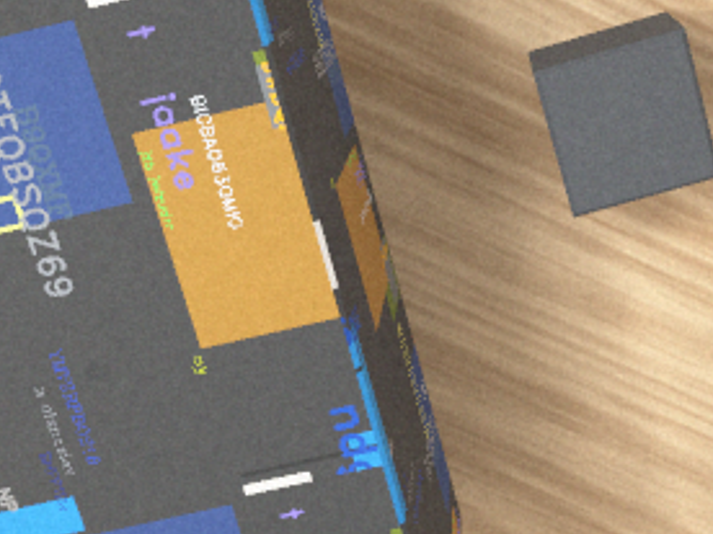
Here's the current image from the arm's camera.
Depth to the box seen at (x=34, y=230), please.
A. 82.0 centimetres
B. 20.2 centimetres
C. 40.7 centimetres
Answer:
B.
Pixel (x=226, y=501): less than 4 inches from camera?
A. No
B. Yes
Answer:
A.
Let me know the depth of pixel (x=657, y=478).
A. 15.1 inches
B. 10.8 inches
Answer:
B.
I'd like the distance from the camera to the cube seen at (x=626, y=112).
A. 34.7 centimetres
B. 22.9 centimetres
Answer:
B.
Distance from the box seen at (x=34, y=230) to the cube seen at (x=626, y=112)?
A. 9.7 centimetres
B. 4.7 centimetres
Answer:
A.
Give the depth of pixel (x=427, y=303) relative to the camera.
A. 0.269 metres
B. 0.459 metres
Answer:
A.
